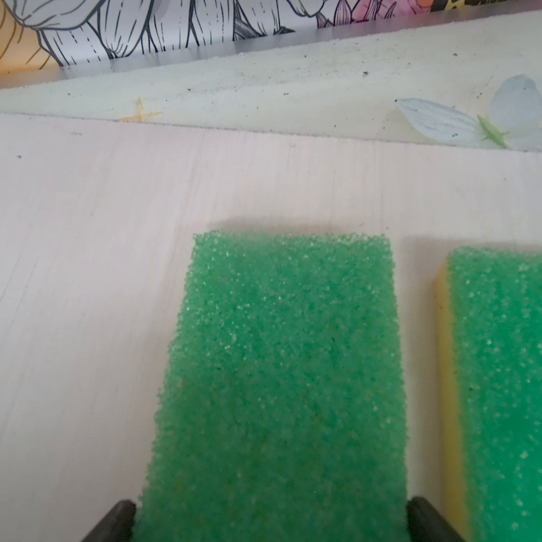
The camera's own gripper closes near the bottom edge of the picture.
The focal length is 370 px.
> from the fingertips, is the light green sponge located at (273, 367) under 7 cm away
Yes
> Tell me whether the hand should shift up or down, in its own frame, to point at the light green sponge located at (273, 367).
Up
